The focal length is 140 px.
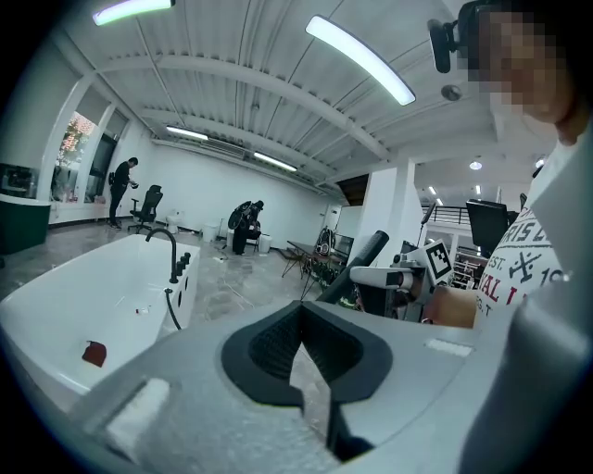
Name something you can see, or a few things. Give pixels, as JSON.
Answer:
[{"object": "tub", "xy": [65, 310]}]

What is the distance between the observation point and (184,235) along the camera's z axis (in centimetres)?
331.1

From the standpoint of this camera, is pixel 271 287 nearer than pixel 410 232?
Yes

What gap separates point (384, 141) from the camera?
1920 millimetres

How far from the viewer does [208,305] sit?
4.132 ft

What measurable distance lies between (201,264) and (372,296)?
2640 mm

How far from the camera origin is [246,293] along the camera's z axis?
1.75 m

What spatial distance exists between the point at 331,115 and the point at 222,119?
235.1 centimetres

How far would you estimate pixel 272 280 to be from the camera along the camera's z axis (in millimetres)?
2424

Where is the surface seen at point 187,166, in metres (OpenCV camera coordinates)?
(-3.363, -2.068, 3.393)

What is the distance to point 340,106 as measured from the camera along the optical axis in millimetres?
1549

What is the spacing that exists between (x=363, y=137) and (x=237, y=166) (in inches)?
146.57

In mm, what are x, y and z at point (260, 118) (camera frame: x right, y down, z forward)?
(-700, -2217, 2206)

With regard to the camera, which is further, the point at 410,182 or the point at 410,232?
the point at 410,232

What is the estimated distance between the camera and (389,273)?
0.19 m

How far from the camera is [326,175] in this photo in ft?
13.25

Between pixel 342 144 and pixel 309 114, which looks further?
pixel 342 144

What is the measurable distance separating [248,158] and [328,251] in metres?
4.03
